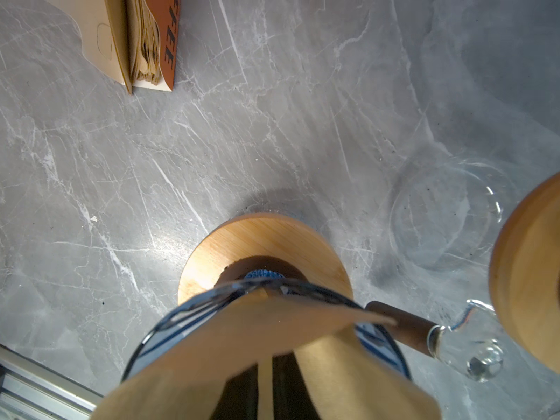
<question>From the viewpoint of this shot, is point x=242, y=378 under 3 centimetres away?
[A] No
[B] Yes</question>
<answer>A</answer>
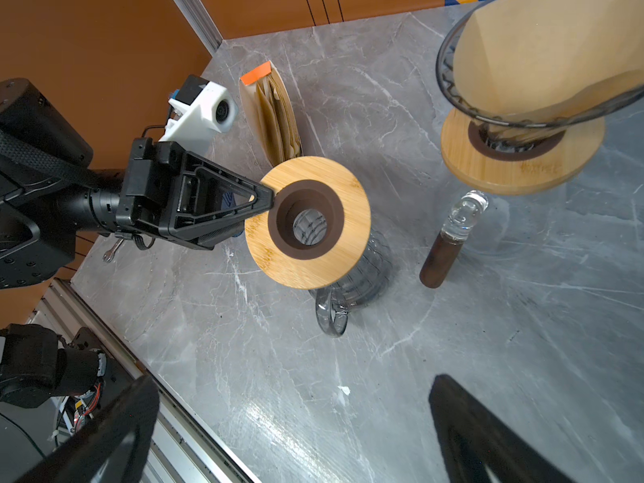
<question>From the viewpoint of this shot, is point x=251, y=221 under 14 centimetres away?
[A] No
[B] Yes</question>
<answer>A</answer>
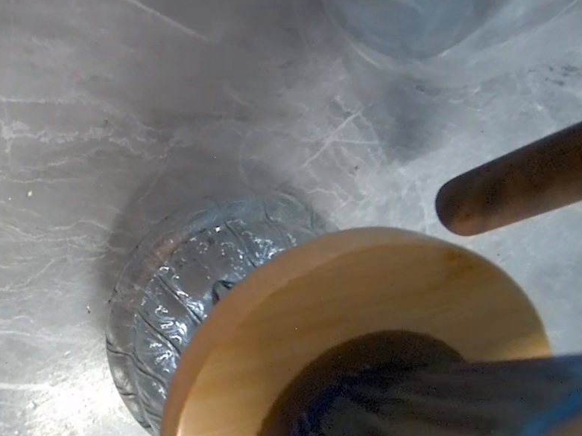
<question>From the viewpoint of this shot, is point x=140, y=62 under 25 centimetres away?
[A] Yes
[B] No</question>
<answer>A</answer>
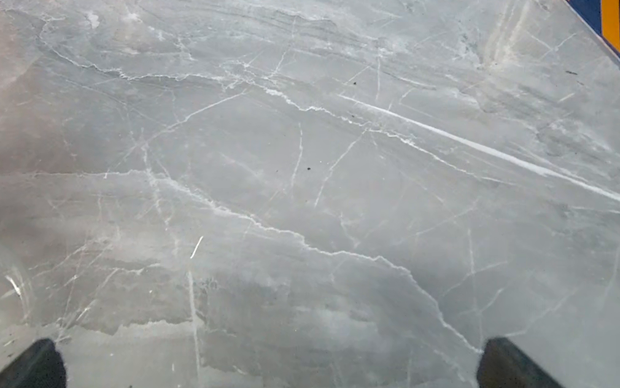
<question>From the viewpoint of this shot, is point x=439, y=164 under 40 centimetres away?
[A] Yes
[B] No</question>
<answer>A</answer>
